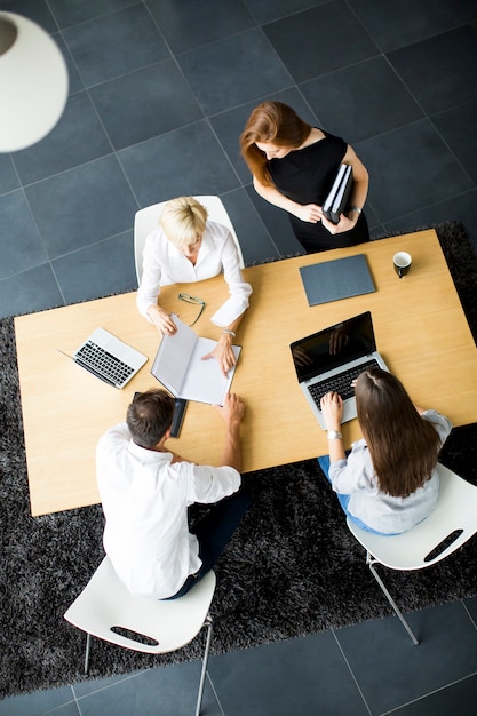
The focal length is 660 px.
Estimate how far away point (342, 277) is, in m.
2.592
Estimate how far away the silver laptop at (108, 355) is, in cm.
249.6
